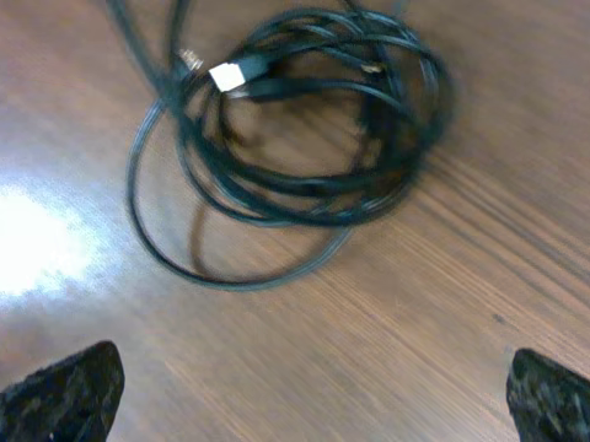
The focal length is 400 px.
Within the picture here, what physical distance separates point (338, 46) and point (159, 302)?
0.20m

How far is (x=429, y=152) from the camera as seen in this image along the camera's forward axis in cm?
23.8

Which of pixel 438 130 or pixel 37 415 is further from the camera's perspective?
pixel 438 130

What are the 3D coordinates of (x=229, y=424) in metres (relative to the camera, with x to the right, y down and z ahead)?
(-0.038, 0.120, 0.236)

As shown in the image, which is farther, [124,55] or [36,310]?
[124,55]

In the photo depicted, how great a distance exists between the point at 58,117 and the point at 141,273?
0.15 meters

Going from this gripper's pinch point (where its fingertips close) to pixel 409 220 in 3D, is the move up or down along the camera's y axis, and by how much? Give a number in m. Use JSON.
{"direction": "up", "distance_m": 0.035}

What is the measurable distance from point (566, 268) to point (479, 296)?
1.89 inches

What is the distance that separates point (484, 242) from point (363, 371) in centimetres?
10.1

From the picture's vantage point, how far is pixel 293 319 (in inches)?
9.42

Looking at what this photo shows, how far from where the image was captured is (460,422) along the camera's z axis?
0.21 metres

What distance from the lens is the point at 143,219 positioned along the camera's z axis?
0.915 feet

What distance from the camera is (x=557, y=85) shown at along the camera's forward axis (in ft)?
0.74

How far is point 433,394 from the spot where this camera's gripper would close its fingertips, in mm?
149

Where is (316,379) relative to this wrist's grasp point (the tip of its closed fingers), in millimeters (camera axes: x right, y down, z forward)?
(7, 57, 134)

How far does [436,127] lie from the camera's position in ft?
0.78

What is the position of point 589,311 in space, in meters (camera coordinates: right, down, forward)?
(0.156, 0.048, 0.200)

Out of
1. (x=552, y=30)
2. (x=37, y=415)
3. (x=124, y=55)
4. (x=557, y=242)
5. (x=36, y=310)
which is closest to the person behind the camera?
(x=37, y=415)

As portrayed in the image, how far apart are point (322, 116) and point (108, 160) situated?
0.520 ft

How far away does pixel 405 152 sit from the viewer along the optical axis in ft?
0.77

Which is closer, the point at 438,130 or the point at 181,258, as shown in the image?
the point at 438,130

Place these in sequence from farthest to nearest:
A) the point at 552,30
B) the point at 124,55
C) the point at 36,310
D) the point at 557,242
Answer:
the point at 124,55, the point at 36,310, the point at 552,30, the point at 557,242

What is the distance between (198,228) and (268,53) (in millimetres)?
120

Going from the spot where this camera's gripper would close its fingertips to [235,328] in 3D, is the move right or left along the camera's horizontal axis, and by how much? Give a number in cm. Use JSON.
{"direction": "left", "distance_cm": 4.2}

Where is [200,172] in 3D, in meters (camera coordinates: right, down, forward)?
(-0.063, -0.033, 0.275)

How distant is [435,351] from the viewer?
8.50 inches

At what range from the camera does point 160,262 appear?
0.874ft
